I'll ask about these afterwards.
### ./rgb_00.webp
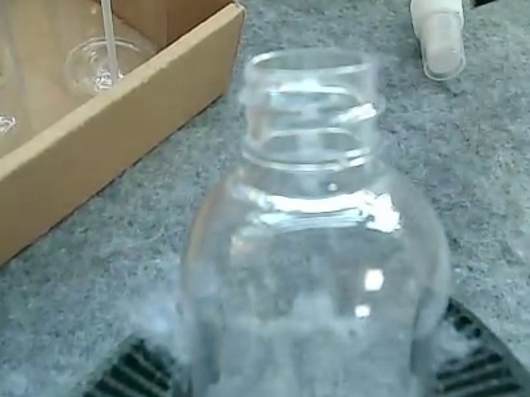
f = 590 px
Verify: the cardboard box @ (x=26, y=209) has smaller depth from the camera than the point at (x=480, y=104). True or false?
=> True.
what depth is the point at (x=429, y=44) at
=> Approximately 27.0 cm.
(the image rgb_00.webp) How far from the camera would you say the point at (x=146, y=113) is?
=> 19.4 cm or so.
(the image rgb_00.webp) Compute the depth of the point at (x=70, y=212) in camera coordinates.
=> Maybe 19.3 cm.
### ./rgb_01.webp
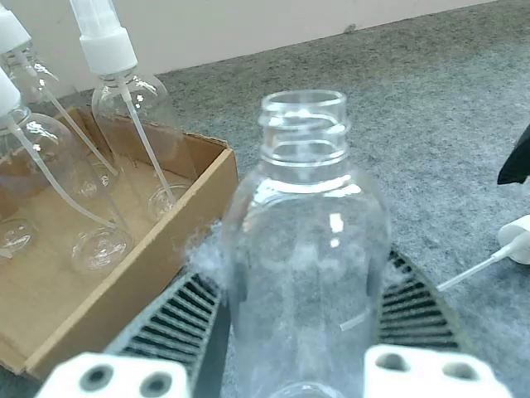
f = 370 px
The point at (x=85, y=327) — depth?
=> Its depth is about 16.4 cm.
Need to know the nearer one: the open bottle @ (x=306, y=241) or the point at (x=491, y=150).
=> Going with the open bottle @ (x=306, y=241).
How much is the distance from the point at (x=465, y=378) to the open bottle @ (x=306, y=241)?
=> Somewhere around 4.6 cm.
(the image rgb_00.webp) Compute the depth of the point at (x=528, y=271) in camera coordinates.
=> 21.3 cm.
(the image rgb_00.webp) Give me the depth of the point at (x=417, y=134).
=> The depth is 24.5 cm.
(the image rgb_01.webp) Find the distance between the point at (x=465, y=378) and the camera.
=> About 7.5 cm.
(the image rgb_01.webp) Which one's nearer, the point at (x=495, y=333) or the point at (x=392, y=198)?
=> The closer one is the point at (x=495, y=333).
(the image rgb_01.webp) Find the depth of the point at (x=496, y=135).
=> Looks like 27.7 cm.
